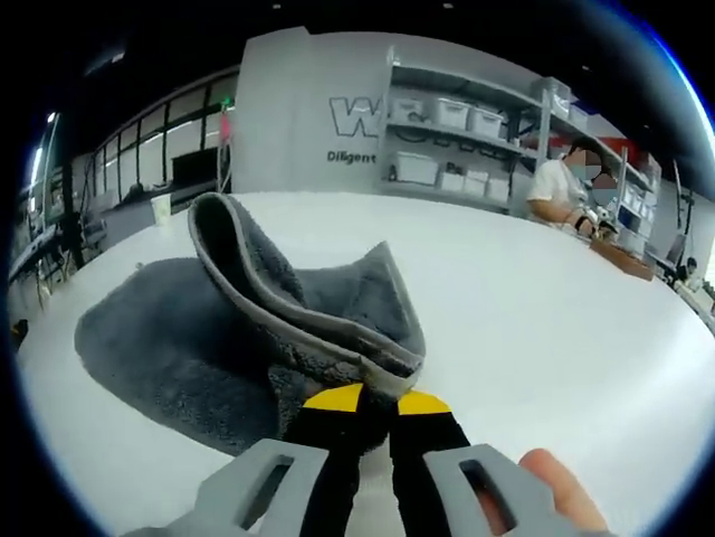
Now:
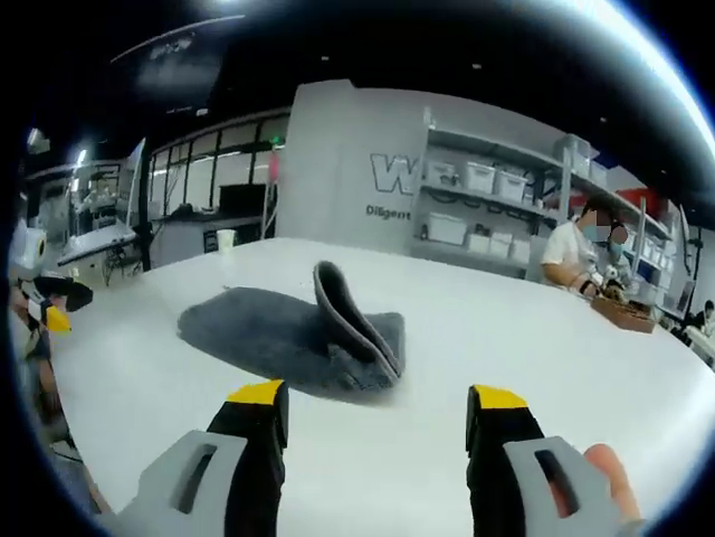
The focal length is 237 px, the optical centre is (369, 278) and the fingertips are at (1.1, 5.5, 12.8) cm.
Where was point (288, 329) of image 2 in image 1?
[206, 324]
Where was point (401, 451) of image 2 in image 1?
out of view
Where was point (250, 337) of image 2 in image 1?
[155, 352]
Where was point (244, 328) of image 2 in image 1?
[148, 333]
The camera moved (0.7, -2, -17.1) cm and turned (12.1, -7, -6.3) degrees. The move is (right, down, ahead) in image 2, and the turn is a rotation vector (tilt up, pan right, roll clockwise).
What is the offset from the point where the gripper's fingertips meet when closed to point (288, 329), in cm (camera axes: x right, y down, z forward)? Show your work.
In image 1: (206, 324)
Lens distortion: too large to triangulate
Depth ≈ 31.5 cm
Right of the camera ≈ -11.5 cm
Down from the camera ≈ 7.1 cm
Offset = (right, down, depth) − fingertips = (-11.5, 7.1, 31.5) − (1.1, 5.5, 12.8) = (-12.6, 1.6, 18.7) cm
Between the fingers? no
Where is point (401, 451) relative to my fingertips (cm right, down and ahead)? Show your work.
In image 1: out of view, so can't triangulate
Depth ≈ 18.2 cm
Right of the camera ≈ 3.0 cm
Down from the camera ≈ 16.6 cm
Offset = (right, down, depth) − fingertips = (3.0, 16.6, 18.2) − (1.1, 5.5, 12.8) = (1.9, 11.1, 5.4) cm
Between the fingers? no
